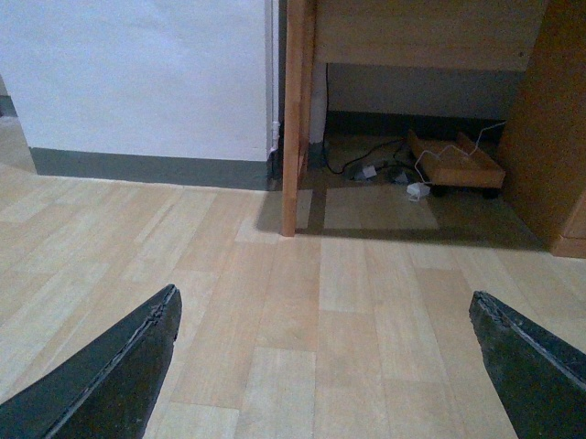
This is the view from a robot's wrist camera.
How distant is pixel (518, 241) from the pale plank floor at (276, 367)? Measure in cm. Roughly 83.9 centimetres.
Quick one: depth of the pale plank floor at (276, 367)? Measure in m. Roughly 0.671 metres.
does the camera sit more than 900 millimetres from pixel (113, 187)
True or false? True.
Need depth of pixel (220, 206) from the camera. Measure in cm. Roughly 117.1 centimetres.
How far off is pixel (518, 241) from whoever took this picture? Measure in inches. Roughly 42.4 inches.
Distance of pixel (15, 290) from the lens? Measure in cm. Roughly 82.1 centimetres.
